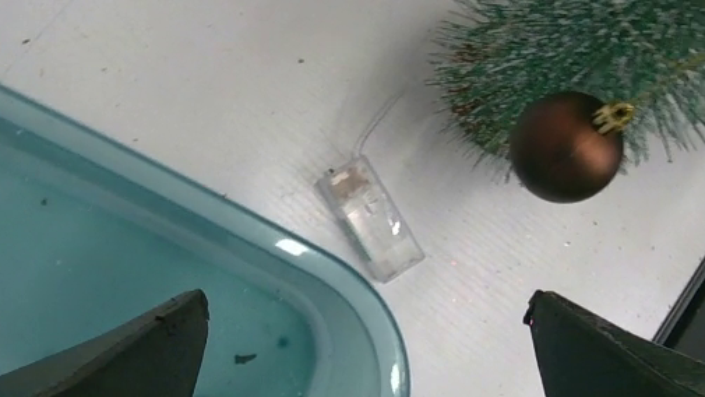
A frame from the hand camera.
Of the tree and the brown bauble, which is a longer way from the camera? the brown bauble
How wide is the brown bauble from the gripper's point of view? approx. 3.6 cm
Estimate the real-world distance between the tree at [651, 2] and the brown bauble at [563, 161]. approx. 6.3 cm
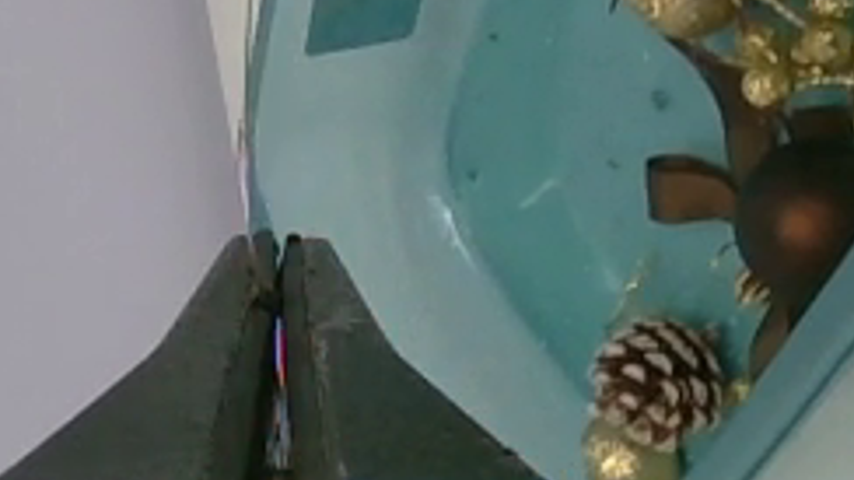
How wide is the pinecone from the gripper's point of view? approx. 4.4 cm
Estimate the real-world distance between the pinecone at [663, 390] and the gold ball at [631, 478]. approx. 5.6 cm
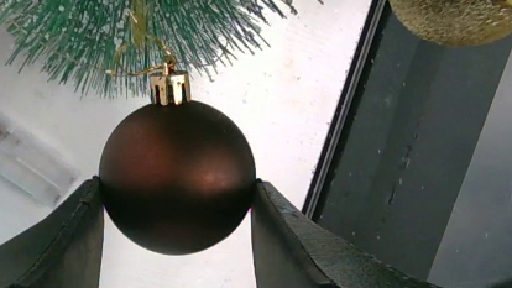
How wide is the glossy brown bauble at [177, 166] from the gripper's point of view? approx. 4.5 cm
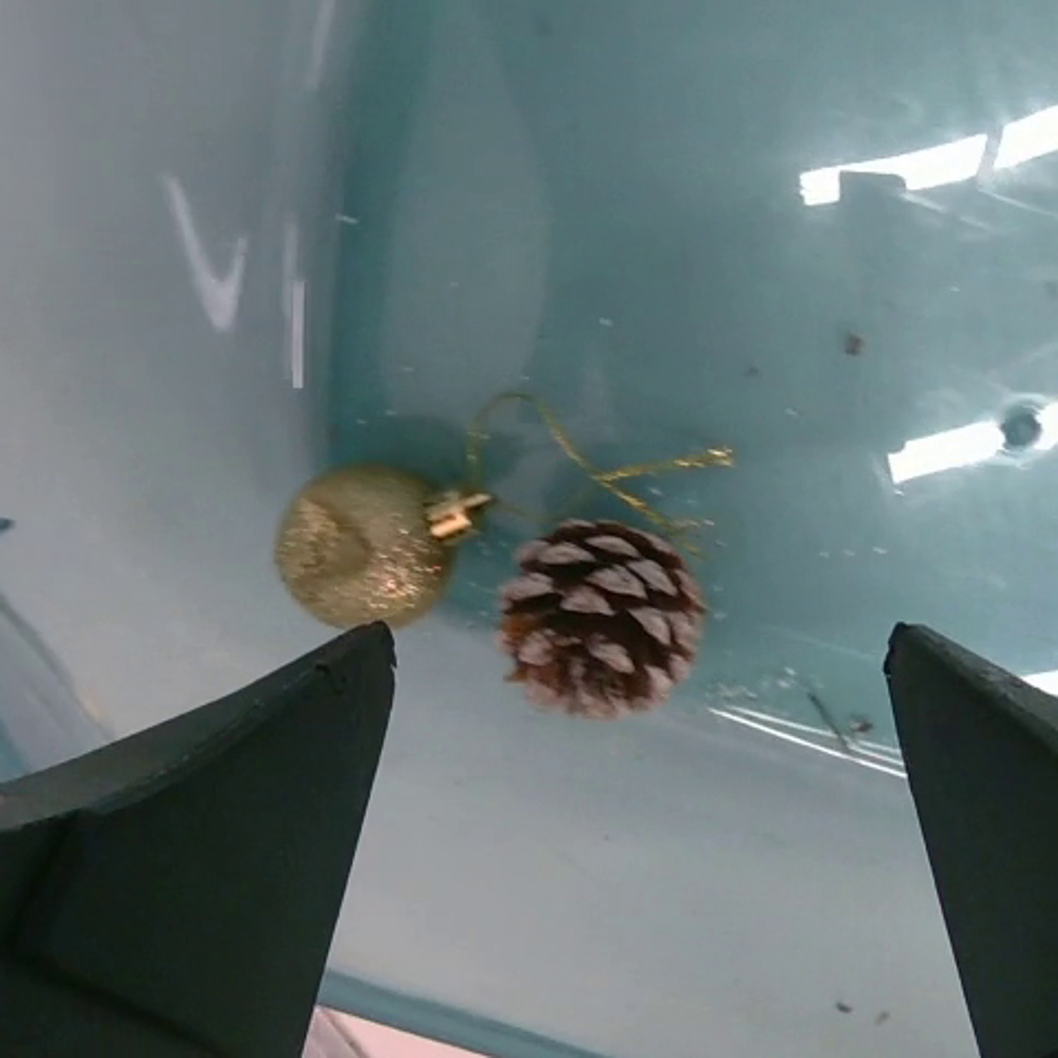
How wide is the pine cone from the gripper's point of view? approx. 4.1 cm
